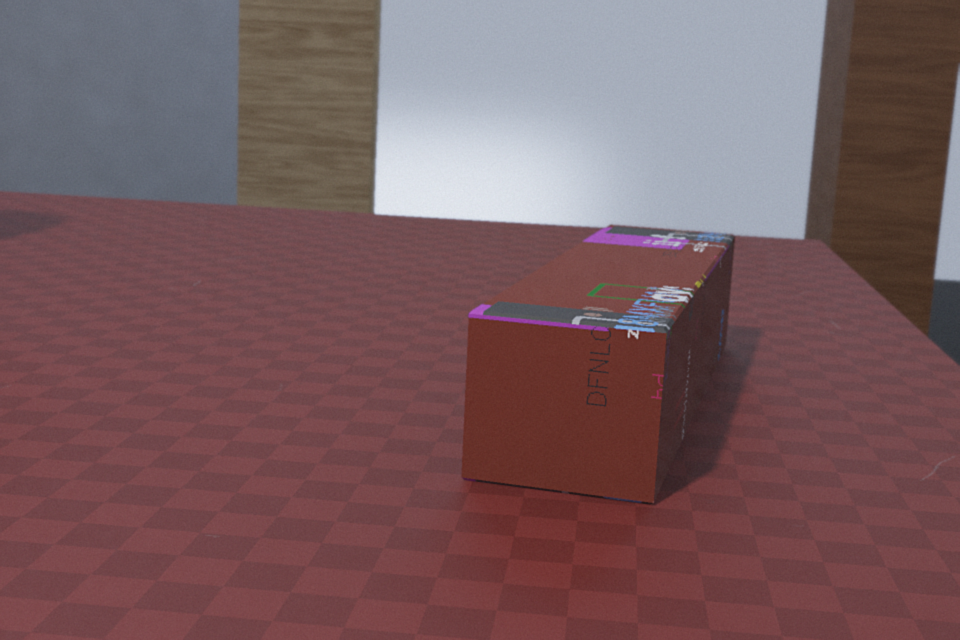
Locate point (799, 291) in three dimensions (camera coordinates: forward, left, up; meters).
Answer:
(0.601, -0.147, 0.013)

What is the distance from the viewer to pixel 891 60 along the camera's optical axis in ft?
6.60

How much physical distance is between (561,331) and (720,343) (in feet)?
0.54

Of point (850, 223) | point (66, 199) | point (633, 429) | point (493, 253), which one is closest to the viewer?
point (633, 429)

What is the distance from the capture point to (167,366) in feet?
1.33

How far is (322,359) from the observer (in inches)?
16.75

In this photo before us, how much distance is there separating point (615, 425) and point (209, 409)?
0.12m

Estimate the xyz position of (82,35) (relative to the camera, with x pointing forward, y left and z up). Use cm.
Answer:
(389.3, 118.3, 84.6)

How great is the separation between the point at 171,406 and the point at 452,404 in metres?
0.08

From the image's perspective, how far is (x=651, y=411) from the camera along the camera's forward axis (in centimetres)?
29.5

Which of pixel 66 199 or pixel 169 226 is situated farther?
pixel 66 199

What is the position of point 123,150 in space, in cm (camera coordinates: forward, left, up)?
(412.4, 112.3, 53.4)

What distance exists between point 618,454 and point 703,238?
0.17 m

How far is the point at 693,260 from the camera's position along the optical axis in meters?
0.40

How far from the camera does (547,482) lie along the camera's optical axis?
12.00 inches

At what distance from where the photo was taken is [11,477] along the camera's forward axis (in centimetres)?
29.8

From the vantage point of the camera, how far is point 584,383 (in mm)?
298

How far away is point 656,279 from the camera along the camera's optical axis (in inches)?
14.10

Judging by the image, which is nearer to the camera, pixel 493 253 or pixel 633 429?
pixel 633 429

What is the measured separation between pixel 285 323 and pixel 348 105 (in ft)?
8.73

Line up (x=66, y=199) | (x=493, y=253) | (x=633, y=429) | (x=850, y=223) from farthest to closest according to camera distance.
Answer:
(x=850, y=223) → (x=66, y=199) → (x=493, y=253) → (x=633, y=429)

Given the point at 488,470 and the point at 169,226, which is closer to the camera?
the point at 488,470
